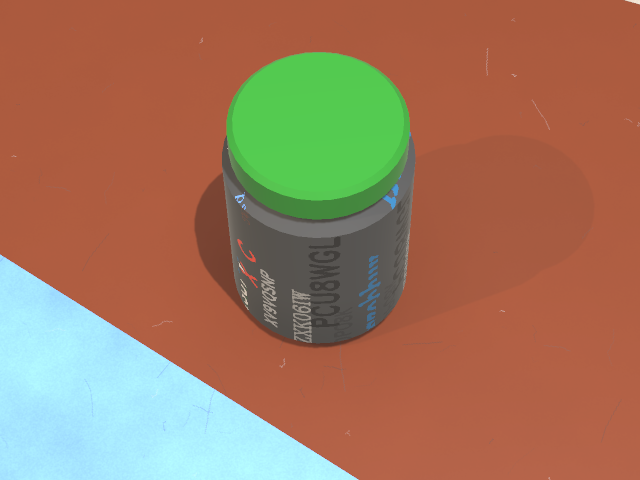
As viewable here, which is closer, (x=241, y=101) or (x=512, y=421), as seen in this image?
(x=241, y=101)

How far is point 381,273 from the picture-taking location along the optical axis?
1.727 ft

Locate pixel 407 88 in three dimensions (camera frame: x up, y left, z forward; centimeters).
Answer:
(6.2, -3.6, 62.1)

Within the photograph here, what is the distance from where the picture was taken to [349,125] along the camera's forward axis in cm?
49.0

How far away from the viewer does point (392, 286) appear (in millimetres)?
544

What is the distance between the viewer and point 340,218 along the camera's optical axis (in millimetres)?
490

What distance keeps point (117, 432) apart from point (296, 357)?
7.0 cm

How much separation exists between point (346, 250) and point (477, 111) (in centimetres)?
13.8

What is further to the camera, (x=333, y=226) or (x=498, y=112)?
(x=498, y=112)

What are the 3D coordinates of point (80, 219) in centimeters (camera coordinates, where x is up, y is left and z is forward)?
(0.8, 9.3, 58.9)

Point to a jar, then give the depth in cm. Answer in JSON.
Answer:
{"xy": [319, 195], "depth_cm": 47.7}

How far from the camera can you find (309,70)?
1.647ft

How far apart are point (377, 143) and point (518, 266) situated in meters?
0.114

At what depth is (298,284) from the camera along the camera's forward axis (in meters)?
0.518

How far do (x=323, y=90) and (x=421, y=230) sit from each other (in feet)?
0.346

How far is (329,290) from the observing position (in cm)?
52.0

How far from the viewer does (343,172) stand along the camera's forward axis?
48.0 cm
